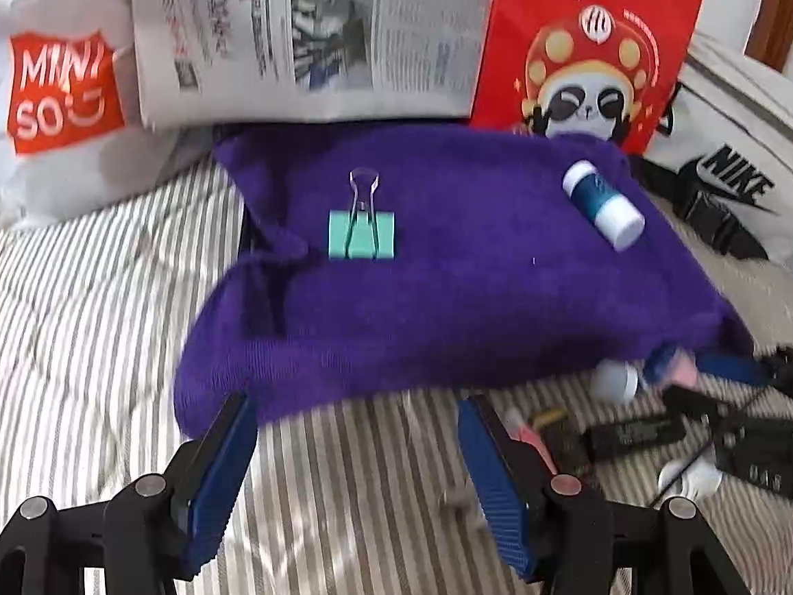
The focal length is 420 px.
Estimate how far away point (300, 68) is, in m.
0.26
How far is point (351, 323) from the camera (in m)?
0.23
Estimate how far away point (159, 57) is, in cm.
18.3
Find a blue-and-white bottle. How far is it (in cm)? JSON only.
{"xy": [601, 203], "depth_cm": 29.0}
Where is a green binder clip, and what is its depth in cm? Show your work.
Location: (362, 230)
Edge pixels: (330, 213), (393, 214)
Apparent span = √((393 − 330)² + (214 − 213)²) = 63 px
Real span ≈ 3.9 cm
Depth = focal length × real span / apparent span = 420 × 3.9 / 63 = 26.0 cm
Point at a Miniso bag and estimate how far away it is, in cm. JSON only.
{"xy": [35, 44], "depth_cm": 16.5}
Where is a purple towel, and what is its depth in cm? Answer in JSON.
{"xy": [434, 286], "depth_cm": 25.5}
